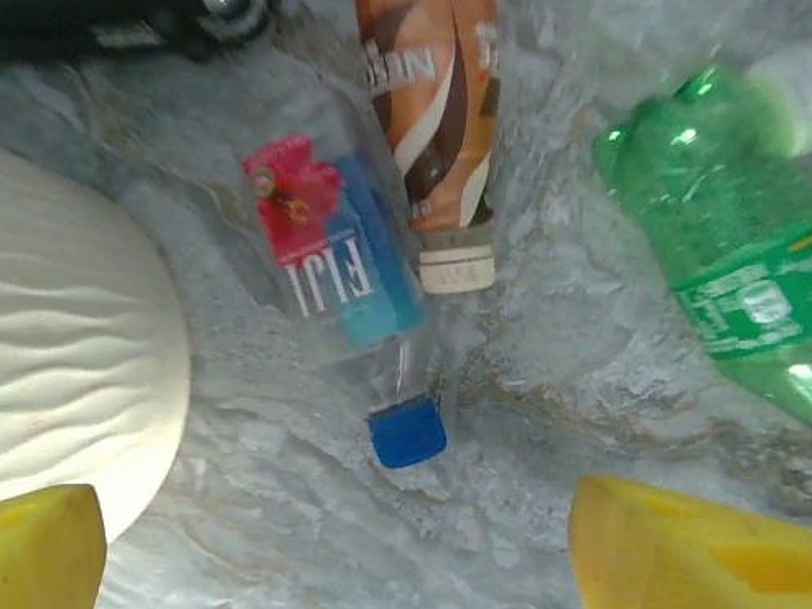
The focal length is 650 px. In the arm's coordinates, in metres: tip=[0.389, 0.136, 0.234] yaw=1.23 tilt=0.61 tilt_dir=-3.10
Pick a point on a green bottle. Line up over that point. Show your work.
Green bottle: at (753, 247)
Where the gripper would land: (453, 397)
Offset right in the image ≈ 0.109 m
Offset up in the image ≈ 0.056 m
Image right, in the arm's axes = (cos(yaw), sin(yaw)) = (cos(1.23), sin(1.23)) = (0.334, 0.942)
Image up, in the arm's axes = (-sin(yaw), cos(yaw)) = (-0.942, 0.334)
Move = offset right × image right + offset up × image up = 0.109 × (0.334, 0.942) + 0.056 × (-0.942, 0.334) = (-0.016, 0.121) m
Goal = tip + move = (0.389, 0.136) + (-0.016, 0.121) = (0.373, 0.257) m
Distance to move = √((-0.016)² + 0.121²) = 0.122 m
Lined up before the move (within 0.02 m)? 0.122 ≥ 0.02, so no
